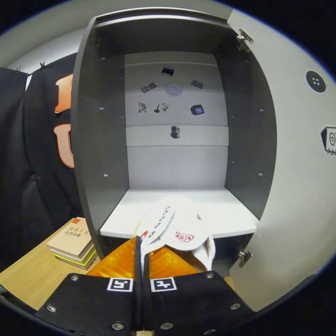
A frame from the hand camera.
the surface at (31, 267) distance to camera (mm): 285
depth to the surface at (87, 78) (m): 0.207
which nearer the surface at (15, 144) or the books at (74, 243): books at (74, 243)
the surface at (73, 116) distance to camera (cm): 19.4
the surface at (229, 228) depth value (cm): 26.5
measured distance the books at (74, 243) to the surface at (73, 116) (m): 0.483
